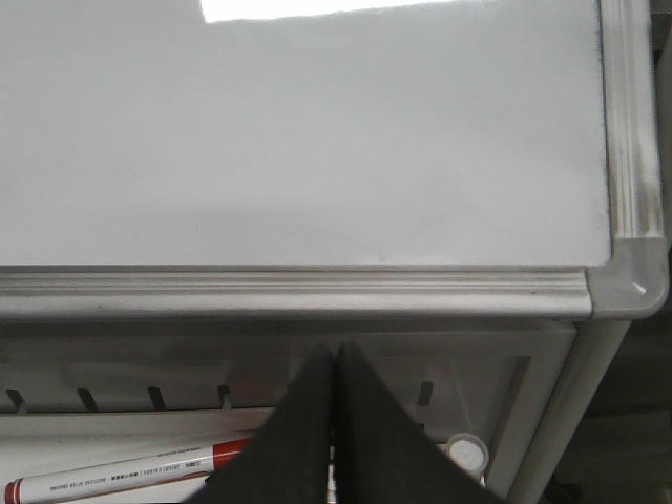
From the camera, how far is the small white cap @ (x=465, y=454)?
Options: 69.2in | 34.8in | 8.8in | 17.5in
8.8in
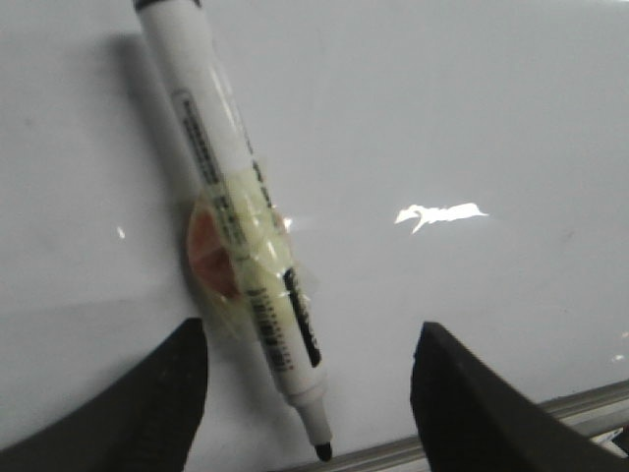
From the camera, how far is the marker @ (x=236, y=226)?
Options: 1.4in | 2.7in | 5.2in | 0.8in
5.2in
